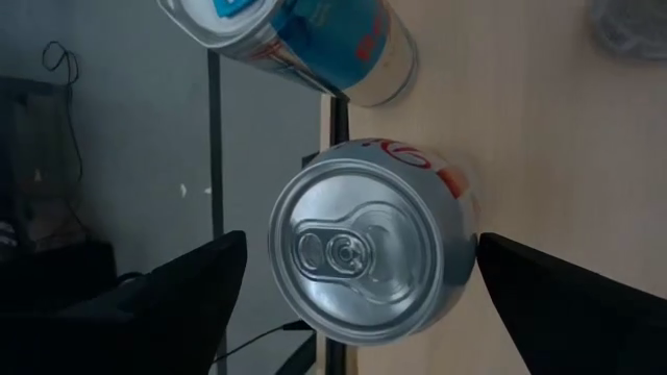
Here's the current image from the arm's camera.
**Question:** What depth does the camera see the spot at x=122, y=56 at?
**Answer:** 6 ft

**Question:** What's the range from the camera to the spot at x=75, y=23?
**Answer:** 6 ft

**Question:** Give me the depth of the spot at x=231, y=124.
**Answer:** 5 ft

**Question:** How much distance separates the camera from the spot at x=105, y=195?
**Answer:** 6 ft

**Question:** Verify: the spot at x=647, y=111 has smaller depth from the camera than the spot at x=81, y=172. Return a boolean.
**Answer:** True

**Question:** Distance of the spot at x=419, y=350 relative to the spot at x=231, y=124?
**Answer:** 5 ft

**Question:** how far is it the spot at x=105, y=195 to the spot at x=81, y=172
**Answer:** 1 ft

